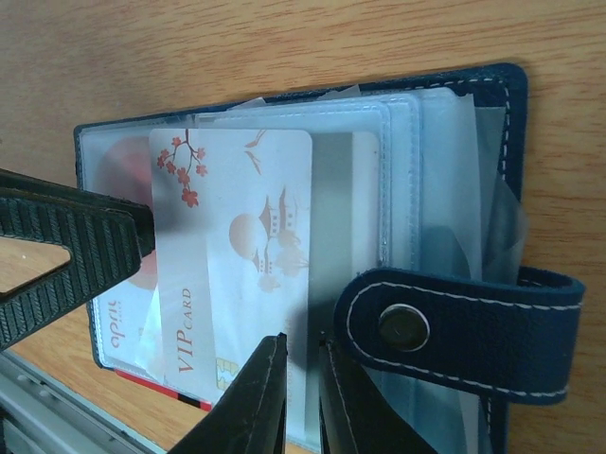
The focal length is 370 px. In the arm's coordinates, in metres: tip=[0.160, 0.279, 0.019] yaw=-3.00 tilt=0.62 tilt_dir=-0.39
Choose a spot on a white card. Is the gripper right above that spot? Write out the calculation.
White card: at (232, 189)
Spot straight below the gripper: (305, 353)
Error right in the image ≈ -0.021 m
Error up in the image ≈ 0.042 m
Image right, in the arm's axes = (cos(yaw), sin(yaw)) = (cos(-3.00), sin(-3.00)) = (-0.990, -0.141)
Image up, in the arm's axes = (-sin(yaw), cos(yaw)) = (0.141, -0.990)
Move = error right · image right + error up · image up = -0.021 · (-0.990, -0.141) + 0.042 · (0.141, -0.990) = (0.027, -0.039) m
Goal = tip + move = (0.160, 0.279) + (0.027, -0.039) = (0.187, 0.240) m
Distance to move = √(0.027² + (-0.039)²) = 0.047 m
Lined up (within 0.02 m)? 0.047 ≥ 0.02, so no
